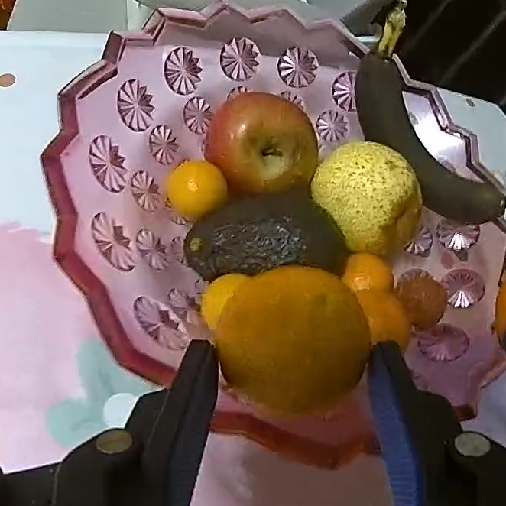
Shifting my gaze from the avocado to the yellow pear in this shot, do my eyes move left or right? right
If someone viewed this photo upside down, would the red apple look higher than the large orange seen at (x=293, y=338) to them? no
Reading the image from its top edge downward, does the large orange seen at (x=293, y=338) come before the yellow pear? no
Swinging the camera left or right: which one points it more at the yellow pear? right
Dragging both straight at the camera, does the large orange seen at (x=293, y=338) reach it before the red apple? yes
